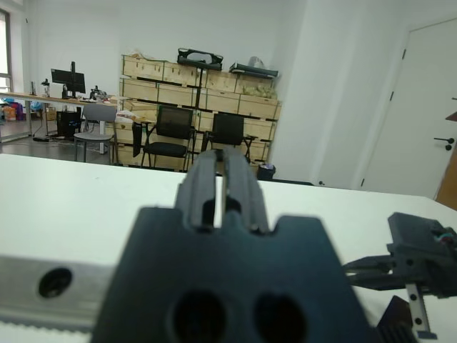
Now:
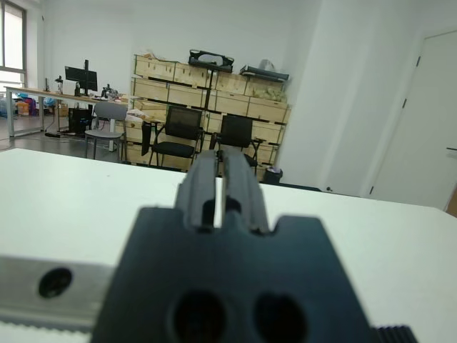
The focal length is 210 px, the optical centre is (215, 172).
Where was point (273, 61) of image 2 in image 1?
[261, 58]
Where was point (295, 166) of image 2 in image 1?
[288, 162]
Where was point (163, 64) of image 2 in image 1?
[151, 64]
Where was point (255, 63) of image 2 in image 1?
[244, 61]
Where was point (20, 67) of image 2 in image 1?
[5, 71]
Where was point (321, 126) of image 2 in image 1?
[312, 121]
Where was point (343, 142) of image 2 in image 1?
[333, 136]
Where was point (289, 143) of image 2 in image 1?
[281, 139]
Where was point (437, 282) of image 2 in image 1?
hidden
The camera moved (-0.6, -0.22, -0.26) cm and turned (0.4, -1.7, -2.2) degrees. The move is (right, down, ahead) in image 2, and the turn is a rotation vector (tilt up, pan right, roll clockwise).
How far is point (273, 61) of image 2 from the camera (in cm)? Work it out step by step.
In image 1: (261, 58)
Lens distortion: small
Corrected for the turn = (261, 58) rotated by (-0.4, 1.7, 2.2) degrees = (272, 61)
Shift in x = 272 - 273 = -1 px, too small to triangulate
Depth ~ 308.6 cm
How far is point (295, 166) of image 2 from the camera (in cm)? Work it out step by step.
In image 1: (288, 162)
Lens distortion: small
Corrected for the turn = (288, 162) rotated by (-0.4, 1.7, 2.2) degrees = (295, 166)
Shift in x = 295 - 295 = 0 px, too small to triangulate
Depth ~ 286.3 cm
